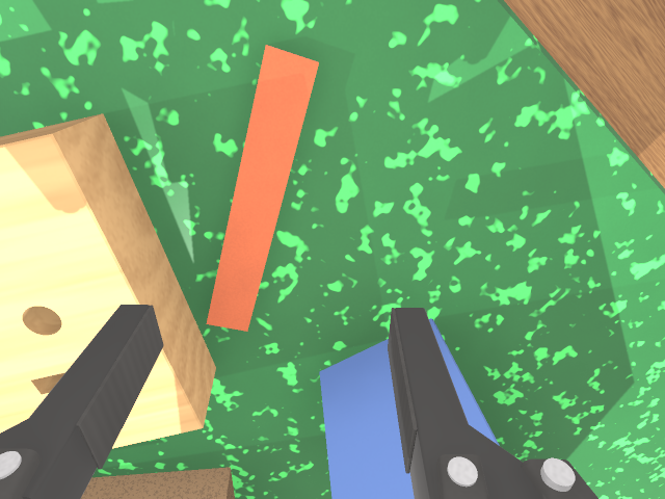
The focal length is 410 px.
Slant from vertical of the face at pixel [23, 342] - 90°
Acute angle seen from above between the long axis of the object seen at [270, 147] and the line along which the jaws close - 73°
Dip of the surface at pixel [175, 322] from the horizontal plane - 90°
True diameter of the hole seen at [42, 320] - 1.0 centimeters
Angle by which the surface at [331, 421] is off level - 90°
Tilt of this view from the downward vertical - 27°
